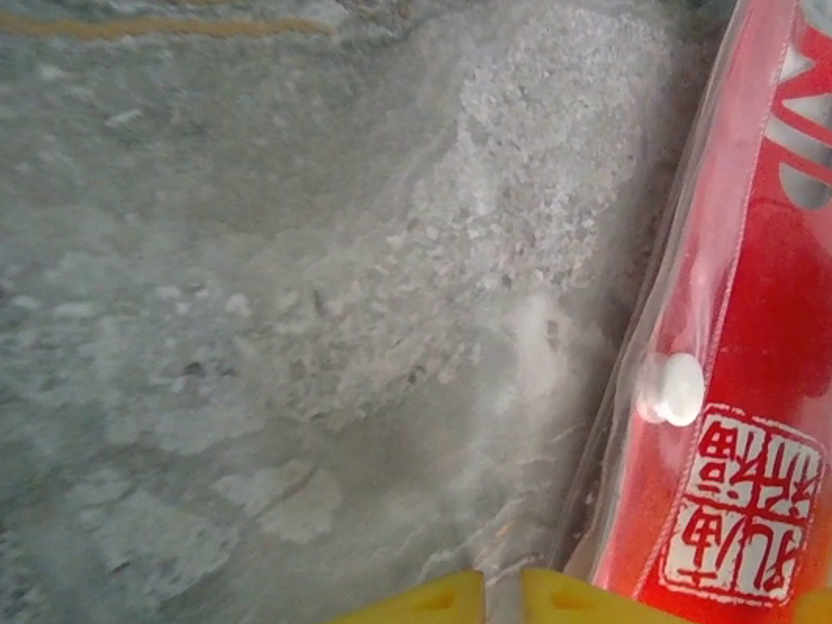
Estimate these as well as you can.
The horizontal offset in the image from the tool tip to the white snap button is 0.03 metres to the right.
To be level with the white snap button, the gripper must still advance 0.02 metres.
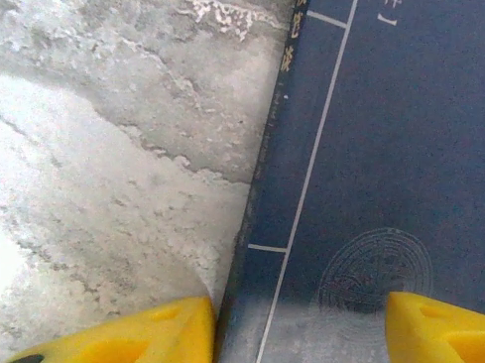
The horizontal offset in the image from the tool tip to the cover at pixel (446, 128) is 0.04 metres to the right.
To be level with the cover at pixel (446, 128), the gripper must still advance 0.02 metres.
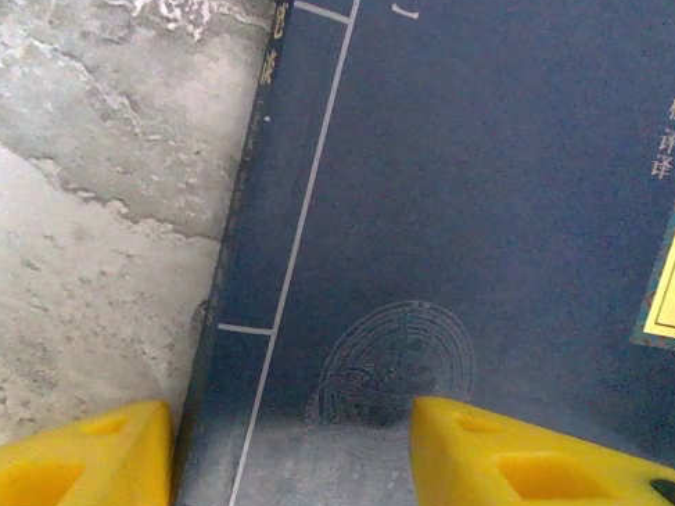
The horizontal offset in the image from the tool tip to the book at pixel (496, 142) is 0.03 metres to the right.
To be level with the book at pixel (496, 142), the gripper must still advance 0.02 metres.
